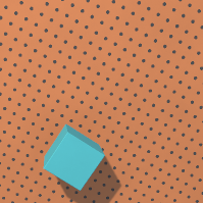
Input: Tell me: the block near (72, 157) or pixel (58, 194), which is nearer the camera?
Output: block near (72, 157)
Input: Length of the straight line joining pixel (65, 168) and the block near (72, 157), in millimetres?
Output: 12
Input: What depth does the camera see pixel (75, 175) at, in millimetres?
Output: 281
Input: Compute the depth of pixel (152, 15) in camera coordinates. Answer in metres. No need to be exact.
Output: 0.31
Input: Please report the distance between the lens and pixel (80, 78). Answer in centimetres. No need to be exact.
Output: 31
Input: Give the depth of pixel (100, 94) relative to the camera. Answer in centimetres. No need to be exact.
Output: 32
